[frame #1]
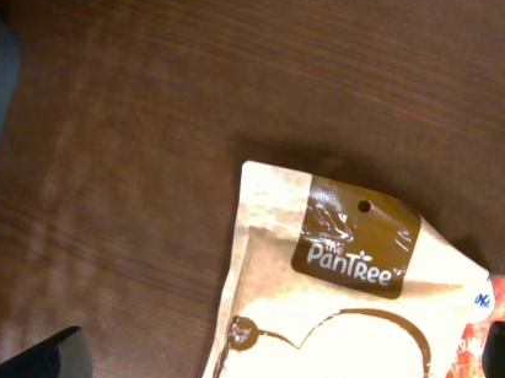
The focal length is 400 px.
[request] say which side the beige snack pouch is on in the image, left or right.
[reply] Right.
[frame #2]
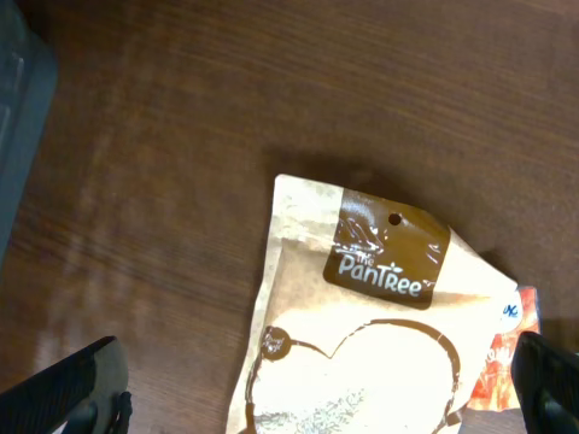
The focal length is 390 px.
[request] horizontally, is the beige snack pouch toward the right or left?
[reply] Right.
